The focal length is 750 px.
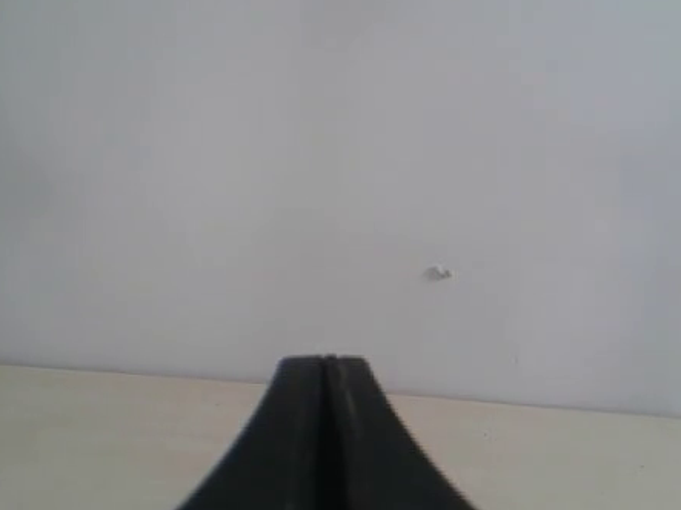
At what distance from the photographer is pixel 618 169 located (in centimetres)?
67.9

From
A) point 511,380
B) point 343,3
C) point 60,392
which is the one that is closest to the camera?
point 343,3

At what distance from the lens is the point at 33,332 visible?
2.304 ft

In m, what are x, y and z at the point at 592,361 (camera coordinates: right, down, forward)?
(0.242, 0.102, 0.746)

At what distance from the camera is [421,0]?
61.6cm

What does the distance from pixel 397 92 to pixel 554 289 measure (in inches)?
9.44

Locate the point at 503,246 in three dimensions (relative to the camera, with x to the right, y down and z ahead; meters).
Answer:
(0.150, -0.008, 0.700)

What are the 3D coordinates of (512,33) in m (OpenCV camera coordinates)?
(0.144, -0.186, 0.630)

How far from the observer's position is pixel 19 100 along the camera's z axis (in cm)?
62.7

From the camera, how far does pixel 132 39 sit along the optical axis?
2.015 ft

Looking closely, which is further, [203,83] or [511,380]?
[511,380]

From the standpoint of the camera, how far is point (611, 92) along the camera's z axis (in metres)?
0.654

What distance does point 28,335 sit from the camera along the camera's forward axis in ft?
2.306

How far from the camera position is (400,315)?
28.27 inches

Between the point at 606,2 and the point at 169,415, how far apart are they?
50.8 centimetres

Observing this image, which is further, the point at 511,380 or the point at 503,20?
the point at 511,380

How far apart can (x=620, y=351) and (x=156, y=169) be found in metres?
0.469

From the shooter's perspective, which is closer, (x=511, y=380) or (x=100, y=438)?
(x=100, y=438)

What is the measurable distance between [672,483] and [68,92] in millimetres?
601

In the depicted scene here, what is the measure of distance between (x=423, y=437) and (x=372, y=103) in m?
0.295

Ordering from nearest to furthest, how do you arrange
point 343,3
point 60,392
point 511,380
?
point 343,3
point 60,392
point 511,380

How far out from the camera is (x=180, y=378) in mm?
729
